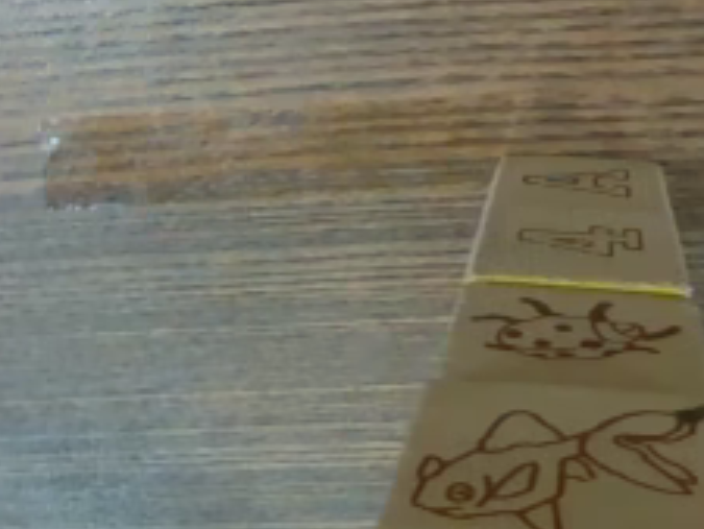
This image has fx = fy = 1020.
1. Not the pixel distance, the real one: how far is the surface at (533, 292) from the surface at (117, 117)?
10.5 centimetres
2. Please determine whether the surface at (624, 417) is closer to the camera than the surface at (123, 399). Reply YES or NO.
YES
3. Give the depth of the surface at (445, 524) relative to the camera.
8.0 centimetres
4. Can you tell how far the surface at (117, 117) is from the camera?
20.1 centimetres
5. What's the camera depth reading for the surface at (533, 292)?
12.4 centimetres
